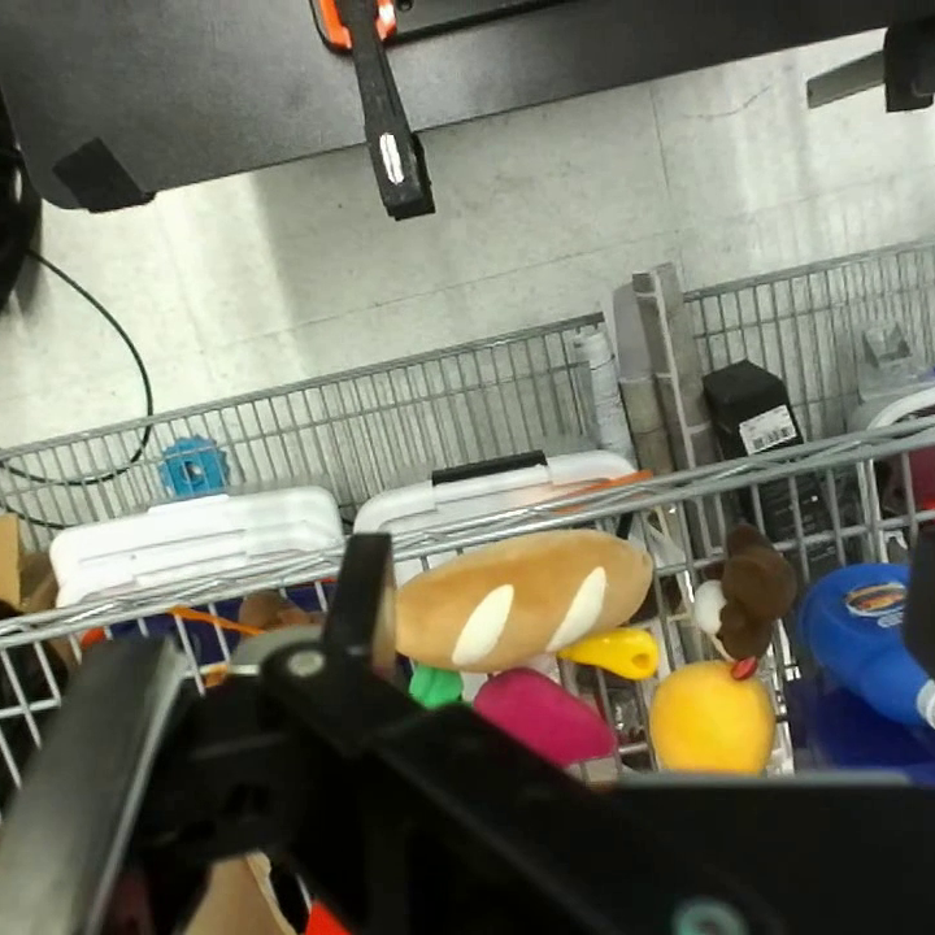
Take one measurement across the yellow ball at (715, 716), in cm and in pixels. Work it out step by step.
True size ≈ 6.4 cm
Edges: (649, 714), (775, 719)
Apparent size = √((775 - 649)² + (719 - 714)²) = 126 px
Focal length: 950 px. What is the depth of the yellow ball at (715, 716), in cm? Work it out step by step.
Depth = focal length · true size / apparent size = 950 · 6.4 / 126 = 48.3 cm
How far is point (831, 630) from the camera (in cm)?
47.9
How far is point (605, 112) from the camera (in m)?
1.142
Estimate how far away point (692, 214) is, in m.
1.176
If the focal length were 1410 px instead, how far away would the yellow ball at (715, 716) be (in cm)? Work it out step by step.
Depth = focal length · true size / apparent size = 1410 · 6.4 / 126 = 71.6 cm
